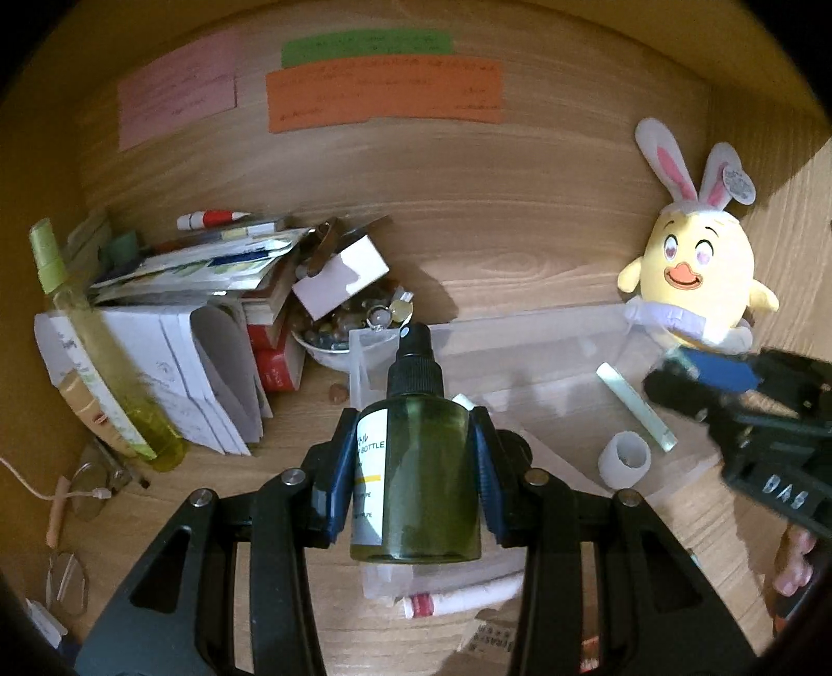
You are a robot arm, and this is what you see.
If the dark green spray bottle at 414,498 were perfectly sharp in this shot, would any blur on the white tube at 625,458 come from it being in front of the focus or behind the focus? behind the focus
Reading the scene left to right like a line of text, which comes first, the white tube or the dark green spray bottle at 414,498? the dark green spray bottle
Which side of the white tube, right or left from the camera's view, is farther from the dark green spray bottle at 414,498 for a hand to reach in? right
